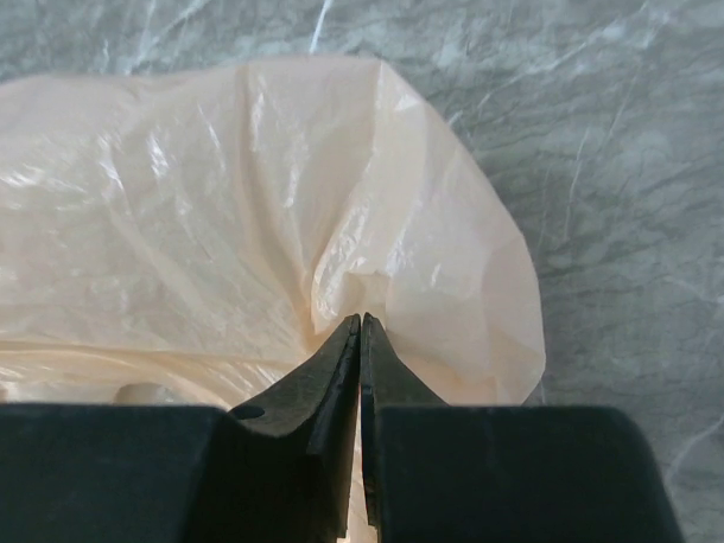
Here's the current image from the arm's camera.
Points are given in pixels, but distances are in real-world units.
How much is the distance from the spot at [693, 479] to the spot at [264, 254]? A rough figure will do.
around 20 cm

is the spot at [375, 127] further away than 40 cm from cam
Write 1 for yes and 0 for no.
0

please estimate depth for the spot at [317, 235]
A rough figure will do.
around 20 cm

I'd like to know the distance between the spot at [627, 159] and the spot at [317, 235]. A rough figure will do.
around 14 cm

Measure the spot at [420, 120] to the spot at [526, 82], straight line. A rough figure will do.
around 6 cm

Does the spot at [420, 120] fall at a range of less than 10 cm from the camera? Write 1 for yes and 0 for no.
0

